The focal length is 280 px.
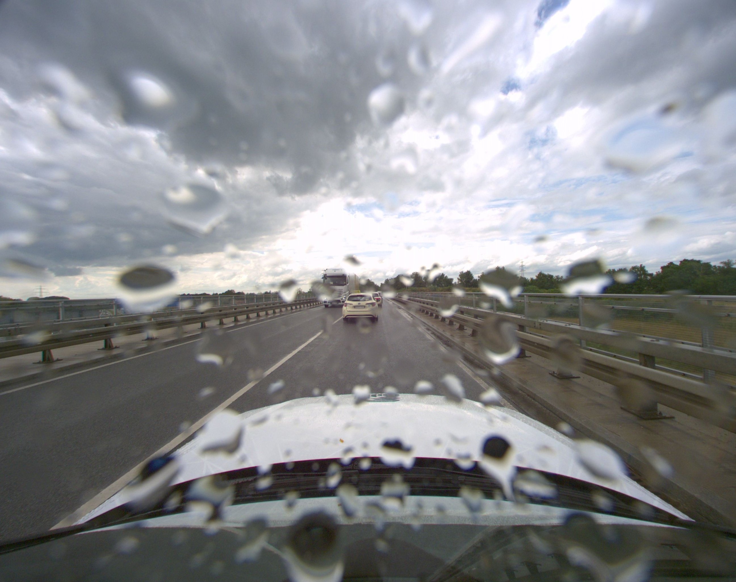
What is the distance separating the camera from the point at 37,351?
18.4 feet

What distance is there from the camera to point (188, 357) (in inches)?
263

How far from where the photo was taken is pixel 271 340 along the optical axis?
8581mm

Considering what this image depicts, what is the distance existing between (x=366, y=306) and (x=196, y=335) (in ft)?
22.3

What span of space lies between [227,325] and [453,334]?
9.60 m

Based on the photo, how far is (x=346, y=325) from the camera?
41.6 ft

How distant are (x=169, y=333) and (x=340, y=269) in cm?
2086

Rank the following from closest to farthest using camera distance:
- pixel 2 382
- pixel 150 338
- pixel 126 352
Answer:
pixel 2 382
pixel 126 352
pixel 150 338

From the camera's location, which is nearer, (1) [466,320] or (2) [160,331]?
(1) [466,320]

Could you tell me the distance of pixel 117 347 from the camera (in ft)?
24.3

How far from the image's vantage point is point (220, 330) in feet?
35.4

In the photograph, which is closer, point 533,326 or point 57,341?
point 533,326

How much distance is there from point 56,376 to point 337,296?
23375 millimetres

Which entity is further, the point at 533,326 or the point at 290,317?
the point at 290,317

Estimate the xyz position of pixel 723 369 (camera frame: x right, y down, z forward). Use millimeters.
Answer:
(34504, 7724, 27103)

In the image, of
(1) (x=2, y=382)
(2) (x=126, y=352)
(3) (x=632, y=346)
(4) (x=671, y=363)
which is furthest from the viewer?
(4) (x=671, y=363)

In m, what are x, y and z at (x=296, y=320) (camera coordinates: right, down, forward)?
(-4.01, 1.63, 14.37)

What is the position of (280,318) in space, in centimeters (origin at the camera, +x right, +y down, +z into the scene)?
(-527, 166, 1561)

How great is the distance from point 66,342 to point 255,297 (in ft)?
58.6

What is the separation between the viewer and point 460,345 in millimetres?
7157

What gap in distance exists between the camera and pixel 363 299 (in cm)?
1518

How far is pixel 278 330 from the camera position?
35.5ft

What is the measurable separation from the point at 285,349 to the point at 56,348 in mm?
4689
